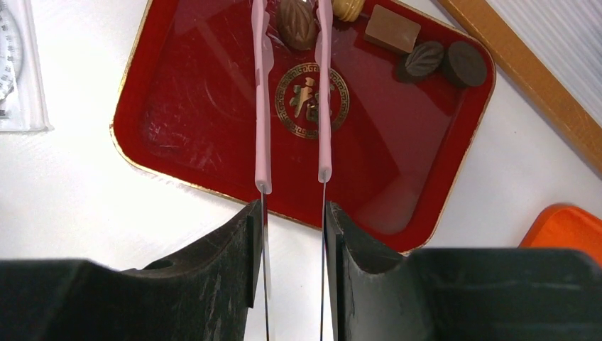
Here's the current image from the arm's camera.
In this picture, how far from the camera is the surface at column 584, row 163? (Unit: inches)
10.3
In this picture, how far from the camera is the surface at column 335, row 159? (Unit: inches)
9.3
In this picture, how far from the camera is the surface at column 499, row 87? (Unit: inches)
9.6
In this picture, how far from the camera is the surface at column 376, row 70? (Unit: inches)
9.1
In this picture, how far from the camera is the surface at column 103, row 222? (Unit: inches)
8.8
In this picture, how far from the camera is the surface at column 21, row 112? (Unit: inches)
8.1
